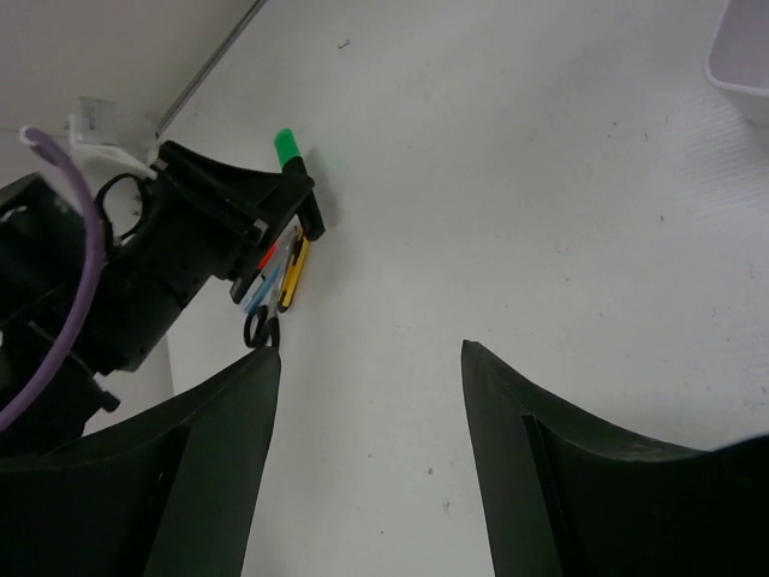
**Suppose another picture is butted against this photo's left edge. Is the container seen at column 745, row 60 nearer that shared border than the opposite edge?**
no

**Which side border of the image, right or left, has less space between it and the container seen at column 745, row 60?**
right

